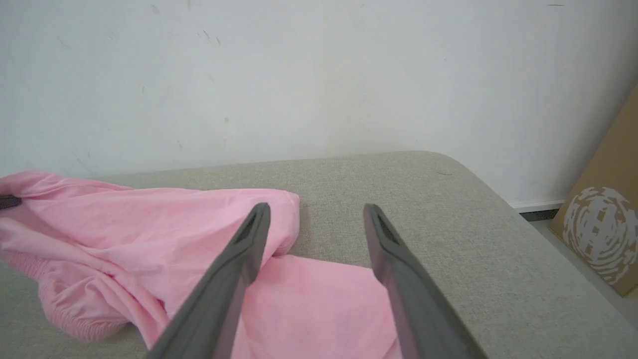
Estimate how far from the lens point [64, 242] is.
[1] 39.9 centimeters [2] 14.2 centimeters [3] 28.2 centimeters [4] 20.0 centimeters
4
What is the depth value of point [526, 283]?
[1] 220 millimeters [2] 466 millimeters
1
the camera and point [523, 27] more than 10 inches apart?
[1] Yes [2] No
1
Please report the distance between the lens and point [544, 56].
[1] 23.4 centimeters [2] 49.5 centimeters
2
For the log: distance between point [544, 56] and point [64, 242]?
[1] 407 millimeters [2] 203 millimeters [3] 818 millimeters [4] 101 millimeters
3
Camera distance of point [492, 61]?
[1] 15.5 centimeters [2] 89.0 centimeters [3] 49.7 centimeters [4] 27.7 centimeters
3
